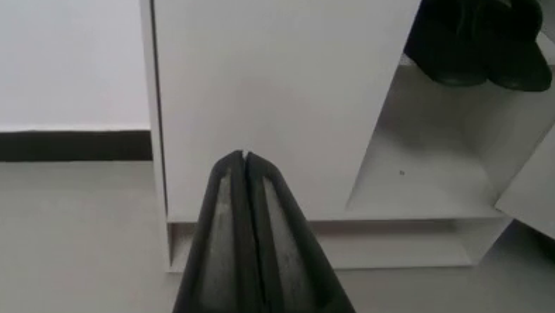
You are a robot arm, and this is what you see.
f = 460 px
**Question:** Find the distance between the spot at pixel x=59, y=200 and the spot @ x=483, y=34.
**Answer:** about 74.3cm

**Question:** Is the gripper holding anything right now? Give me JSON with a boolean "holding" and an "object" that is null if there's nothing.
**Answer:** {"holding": false, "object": null}

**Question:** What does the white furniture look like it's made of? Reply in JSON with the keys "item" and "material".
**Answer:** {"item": "white furniture", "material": "smooth painted or laminated board"}

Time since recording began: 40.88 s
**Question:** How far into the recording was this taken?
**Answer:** 40.88 s in

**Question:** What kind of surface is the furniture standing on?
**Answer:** It stands on a plain, greyish floor.

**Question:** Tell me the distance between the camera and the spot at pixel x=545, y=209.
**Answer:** about 72.7cm

